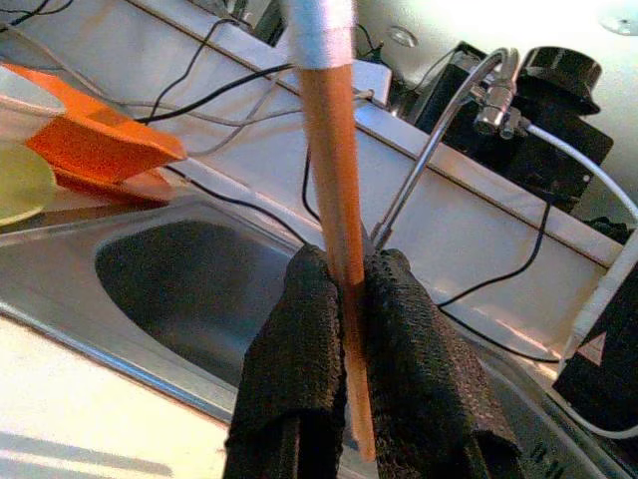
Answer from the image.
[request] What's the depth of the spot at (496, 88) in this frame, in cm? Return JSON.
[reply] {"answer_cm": 38.7}
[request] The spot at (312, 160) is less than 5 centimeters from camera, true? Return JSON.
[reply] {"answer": false}
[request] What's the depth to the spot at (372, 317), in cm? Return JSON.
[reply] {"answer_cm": 8.2}
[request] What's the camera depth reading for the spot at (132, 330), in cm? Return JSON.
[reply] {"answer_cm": 19.7}
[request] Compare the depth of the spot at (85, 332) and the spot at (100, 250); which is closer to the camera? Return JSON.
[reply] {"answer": "spot at (85, 332)"}
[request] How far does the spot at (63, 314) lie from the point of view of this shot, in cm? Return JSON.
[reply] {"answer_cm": 18.0}
